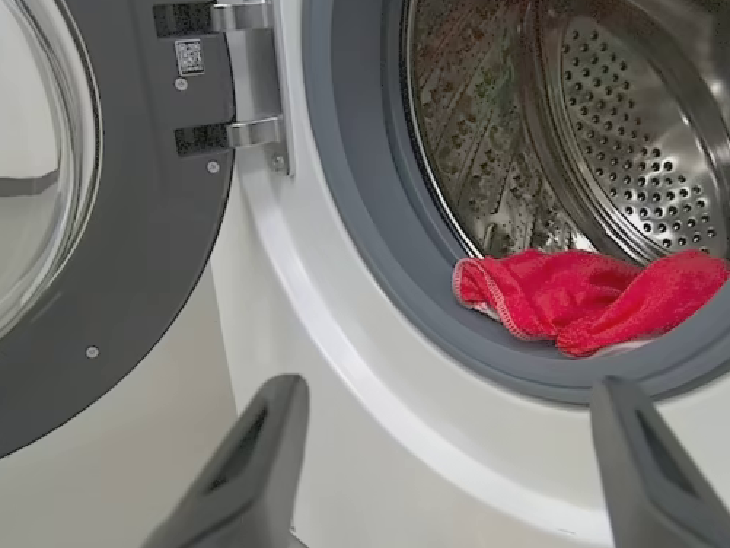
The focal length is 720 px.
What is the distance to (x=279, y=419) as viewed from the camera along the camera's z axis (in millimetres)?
96

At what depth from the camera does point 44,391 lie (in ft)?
1.64

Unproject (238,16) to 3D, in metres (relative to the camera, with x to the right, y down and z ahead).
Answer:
(-0.082, -0.166, 0.490)

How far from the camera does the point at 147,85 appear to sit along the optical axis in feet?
1.55

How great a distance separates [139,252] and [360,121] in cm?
17.5

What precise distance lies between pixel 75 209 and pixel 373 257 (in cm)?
19.2

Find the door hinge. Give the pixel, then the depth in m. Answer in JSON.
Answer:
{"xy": [252, 77], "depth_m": 0.515}

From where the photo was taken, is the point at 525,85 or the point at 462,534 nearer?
the point at 462,534

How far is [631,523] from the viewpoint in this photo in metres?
0.08

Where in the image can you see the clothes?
[586, 293]

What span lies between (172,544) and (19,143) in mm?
434

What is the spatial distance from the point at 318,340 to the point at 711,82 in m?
0.44

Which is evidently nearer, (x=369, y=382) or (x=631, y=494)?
(x=631, y=494)

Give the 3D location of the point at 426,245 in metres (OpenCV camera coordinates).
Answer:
(0.044, -0.020, 0.523)

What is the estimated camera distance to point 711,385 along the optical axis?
33.6cm

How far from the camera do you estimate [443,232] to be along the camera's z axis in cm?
54.5

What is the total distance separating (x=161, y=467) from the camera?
0.88 metres

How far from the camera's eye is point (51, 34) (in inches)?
17.24

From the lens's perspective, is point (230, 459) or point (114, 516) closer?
point (230, 459)
